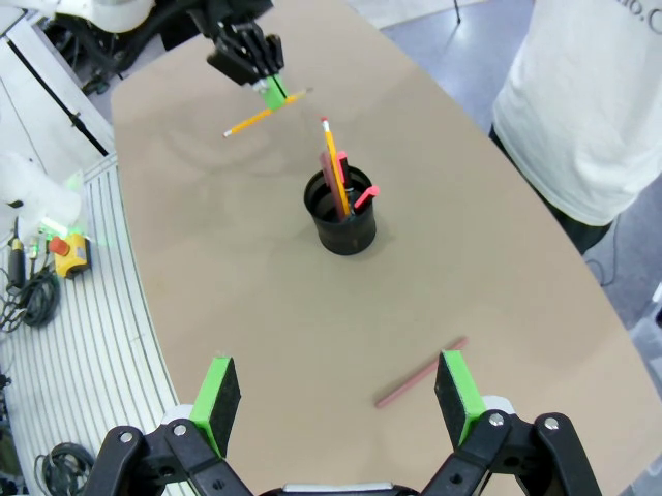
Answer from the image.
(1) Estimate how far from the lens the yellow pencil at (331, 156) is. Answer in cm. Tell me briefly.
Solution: In this image, the depth of the yellow pencil at (331, 156) is roughly 43.3 cm.
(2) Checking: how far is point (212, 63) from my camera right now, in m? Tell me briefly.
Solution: Relative to the camera, point (212, 63) sits at a depth of 0.376 m.
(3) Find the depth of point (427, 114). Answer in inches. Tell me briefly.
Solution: From the viewpoint of this photo, point (427, 114) is 23.2 in away.
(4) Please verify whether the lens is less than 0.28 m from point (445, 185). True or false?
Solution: False.
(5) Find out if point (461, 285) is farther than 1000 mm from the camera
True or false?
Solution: False.
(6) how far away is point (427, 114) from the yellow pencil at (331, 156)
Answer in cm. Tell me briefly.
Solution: distance from the yellow pencil at (331, 156) to point (427, 114) is roughly 25.6 cm
